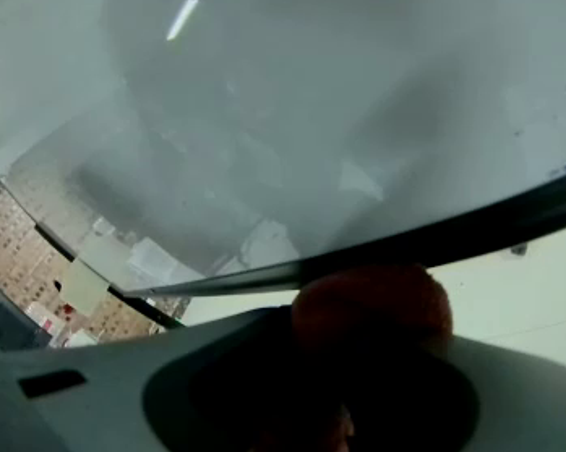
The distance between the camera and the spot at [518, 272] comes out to 646 mm.
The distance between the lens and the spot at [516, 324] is 637 mm.
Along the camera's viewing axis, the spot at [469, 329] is 767 mm out.
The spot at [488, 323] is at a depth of 715 mm.
